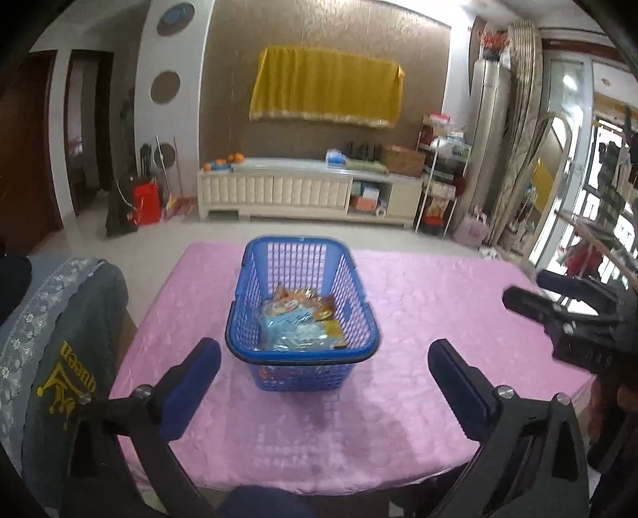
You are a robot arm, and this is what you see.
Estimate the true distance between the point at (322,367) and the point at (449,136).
198.0 centimetres

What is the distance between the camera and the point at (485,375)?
36.2 centimetres

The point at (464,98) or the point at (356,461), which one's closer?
the point at (356,461)

